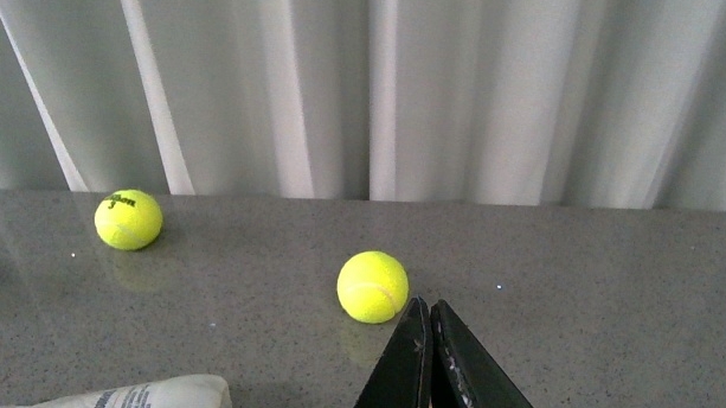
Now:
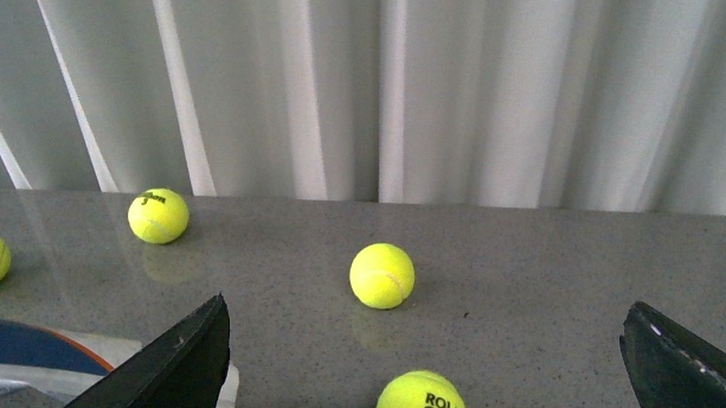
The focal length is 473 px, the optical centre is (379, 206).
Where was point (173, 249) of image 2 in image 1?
[145, 256]
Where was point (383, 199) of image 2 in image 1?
[374, 197]
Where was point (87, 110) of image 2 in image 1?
[48, 104]
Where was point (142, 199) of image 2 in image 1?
[109, 202]
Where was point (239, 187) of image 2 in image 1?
[220, 186]
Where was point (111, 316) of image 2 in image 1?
[74, 334]
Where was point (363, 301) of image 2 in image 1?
[351, 315]
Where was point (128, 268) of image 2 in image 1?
[95, 278]
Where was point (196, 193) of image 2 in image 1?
[172, 192]
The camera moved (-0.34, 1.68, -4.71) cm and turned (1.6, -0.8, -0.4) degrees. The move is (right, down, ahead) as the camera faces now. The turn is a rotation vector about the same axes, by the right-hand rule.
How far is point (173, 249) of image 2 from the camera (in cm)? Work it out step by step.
Same point in image 1: (145, 256)
Lens distortion: small
With the camera's turn undone = (145, 256) rotated by (-1.6, 0.8, 0.4) degrees = (152, 267)
Parallax in x = 152 − 173 = -21 px
Pixels from centre = 152 − 379 = -227 px
Depth = (focal length × move right − pixels from centre × move ahead) ÷ parallax = (473 × (-0.34) − (-227) × (-4.71)) ÷ (-21) = (-160.82 − 1069.17) ÷ (-21) = -1229.99 ÷ (-21) = 58.6 cm
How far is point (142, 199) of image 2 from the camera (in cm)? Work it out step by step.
Same point in image 1: (109, 202)
Lens distortion: small
With the camera's turn undone = (109, 202) rotated by (-1.6, 0.8, 0.4) degrees = (118, 213)
Parallax in x = 118 − 142 = -24 px
Pixels from centre = 118 − 379 = -261 px
Depth = (focal length × move right − pixels from centre × move ahead) ÷ parallax = (473 × (-0.34) − (-261) × (-4.71)) ÷ (-24) = (-160.82 − 1229.31) ÷ (-24) = -1390.13 ÷ (-24) = 57.9 cm
